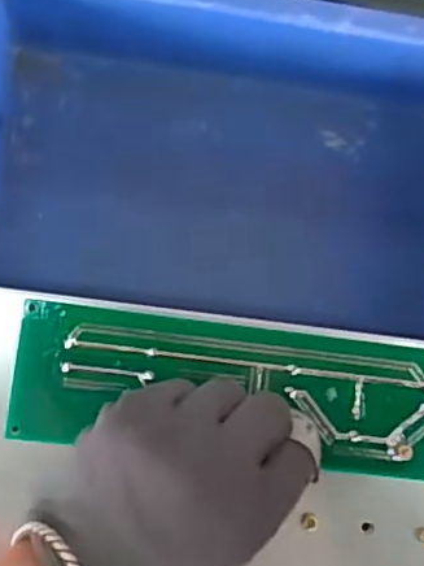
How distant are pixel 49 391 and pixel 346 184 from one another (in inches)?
8.55

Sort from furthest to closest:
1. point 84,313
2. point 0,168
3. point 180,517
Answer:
point 0,168, point 84,313, point 180,517

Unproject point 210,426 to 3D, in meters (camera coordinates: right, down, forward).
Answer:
(-0.001, 0.053, 0.275)

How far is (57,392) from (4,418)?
0.025 meters

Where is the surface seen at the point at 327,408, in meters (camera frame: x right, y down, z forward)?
(0.052, 0.056, 0.336)

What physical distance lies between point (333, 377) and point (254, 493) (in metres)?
0.087

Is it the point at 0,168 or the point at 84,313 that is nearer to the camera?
the point at 84,313

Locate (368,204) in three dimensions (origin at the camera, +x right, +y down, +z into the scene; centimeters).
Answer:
(9.2, -4.7, 43.6)

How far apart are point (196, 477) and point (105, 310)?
0.290 ft

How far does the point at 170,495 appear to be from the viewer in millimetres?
261

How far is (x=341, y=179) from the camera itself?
0.431 meters

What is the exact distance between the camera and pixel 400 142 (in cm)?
43.2

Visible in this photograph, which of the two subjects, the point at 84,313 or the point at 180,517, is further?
the point at 84,313

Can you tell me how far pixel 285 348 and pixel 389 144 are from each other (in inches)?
6.47

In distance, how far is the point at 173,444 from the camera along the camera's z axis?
0.266 m

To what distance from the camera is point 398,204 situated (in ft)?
1.442

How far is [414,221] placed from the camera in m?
0.438

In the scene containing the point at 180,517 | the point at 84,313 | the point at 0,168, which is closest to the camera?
the point at 180,517

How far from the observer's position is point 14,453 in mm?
309

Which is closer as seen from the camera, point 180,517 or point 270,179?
point 180,517

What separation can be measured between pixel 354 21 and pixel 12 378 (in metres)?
0.230

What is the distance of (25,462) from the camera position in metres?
0.309

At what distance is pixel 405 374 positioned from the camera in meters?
0.342
